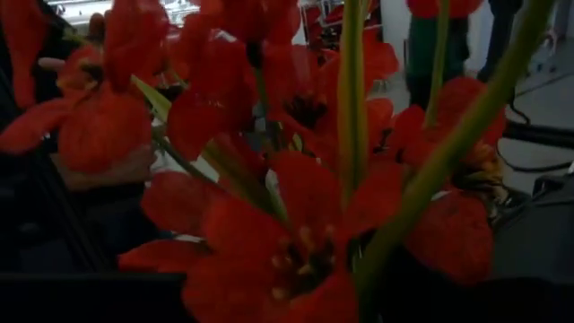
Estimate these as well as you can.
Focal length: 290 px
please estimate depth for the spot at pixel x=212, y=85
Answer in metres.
0.097

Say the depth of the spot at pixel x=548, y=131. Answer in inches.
26.4

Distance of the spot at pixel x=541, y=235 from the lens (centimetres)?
42.4

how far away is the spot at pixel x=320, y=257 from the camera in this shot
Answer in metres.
0.080

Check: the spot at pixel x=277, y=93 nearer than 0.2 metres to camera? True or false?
true

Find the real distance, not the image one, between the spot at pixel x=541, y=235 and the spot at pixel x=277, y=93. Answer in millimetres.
512

